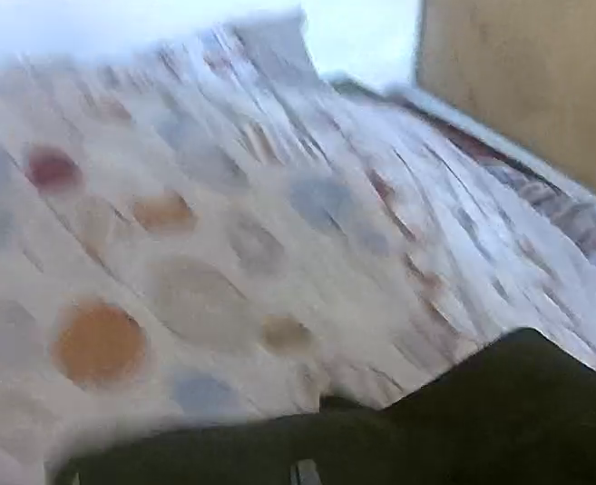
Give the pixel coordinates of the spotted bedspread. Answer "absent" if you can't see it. column 99, row 270
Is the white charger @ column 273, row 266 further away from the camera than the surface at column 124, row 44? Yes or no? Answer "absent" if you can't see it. absent
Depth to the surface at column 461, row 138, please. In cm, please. 118.3
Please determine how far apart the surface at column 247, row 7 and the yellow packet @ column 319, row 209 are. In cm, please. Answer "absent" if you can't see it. absent
